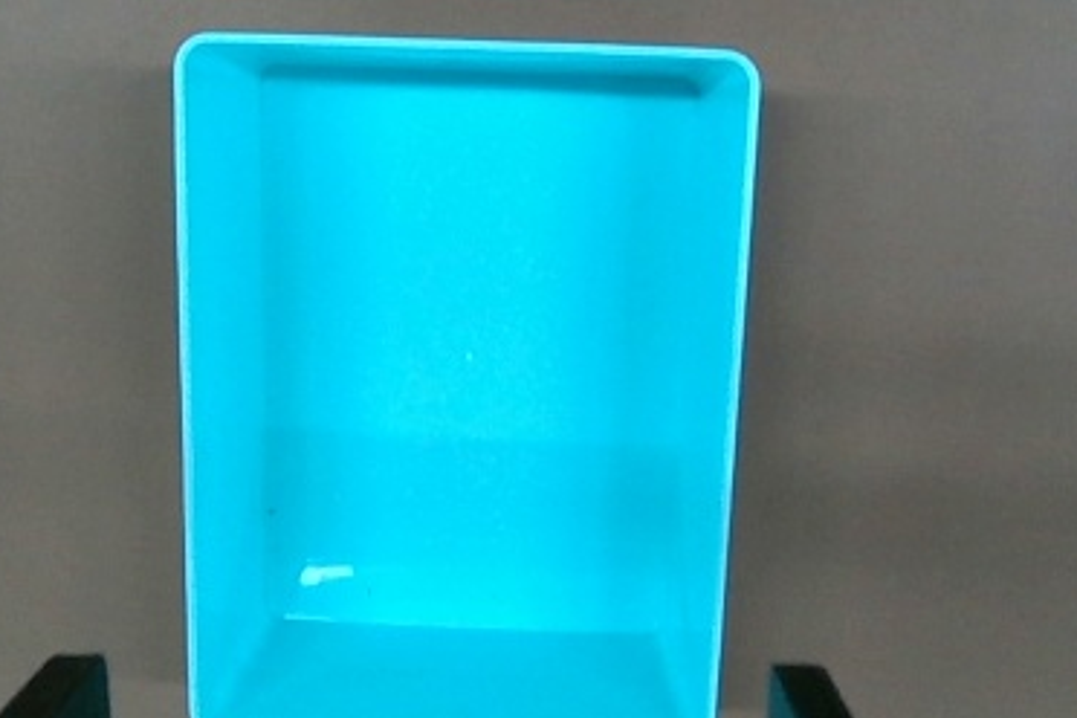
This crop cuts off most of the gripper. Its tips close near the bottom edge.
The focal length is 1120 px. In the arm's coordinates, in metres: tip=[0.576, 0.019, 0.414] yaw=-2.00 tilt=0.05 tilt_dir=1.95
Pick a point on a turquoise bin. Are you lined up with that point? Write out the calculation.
Turquoise bin: pixel (209, 395)
Where the gripper would land: (519, 276)
Offset right in the image ≈ -0.138 m
Offset up in the image ≈ -0.042 m
Image right, in the arm's axes = (cos(yaw), sin(yaw)) = (cos(-2.00), sin(-2.00)) = (-0.416, -0.909)
Image up, in the arm's axes = (-sin(yaw), cos(yaw)) = (0.909, -0.416)
Move = offset right × image right + offset up × image up = -0.138 × (-0.416, -0.909) + (-0.042) × (0.909, -0.416) = (0.019, 0.143) m
Goal = tip + move = (0.576, 0.019) + (0.019, 0.143) = (0.595, 0.162) m
Length of the move = √(0.019² + 0.143²) = 0.144 m
Lined up (within 0.02 m)? 0.144 ≥ 0.02, so no
